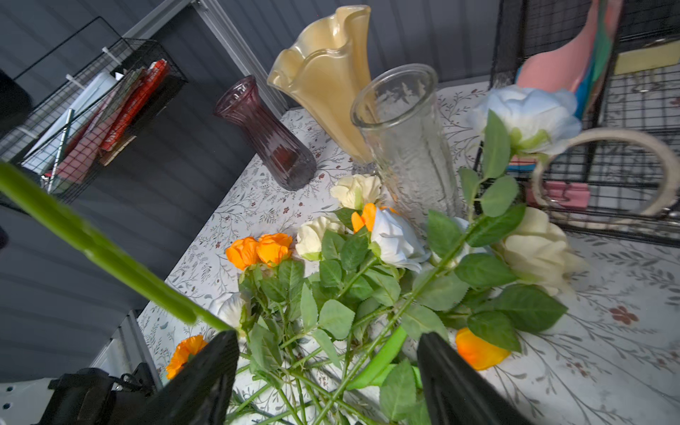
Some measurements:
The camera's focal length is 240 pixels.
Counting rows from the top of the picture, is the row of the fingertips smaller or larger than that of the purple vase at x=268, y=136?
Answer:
Larger.
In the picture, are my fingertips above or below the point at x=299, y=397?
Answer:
Above.
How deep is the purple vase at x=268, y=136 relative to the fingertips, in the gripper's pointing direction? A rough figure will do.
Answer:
16 inches.
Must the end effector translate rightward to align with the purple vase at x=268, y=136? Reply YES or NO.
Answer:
NO.
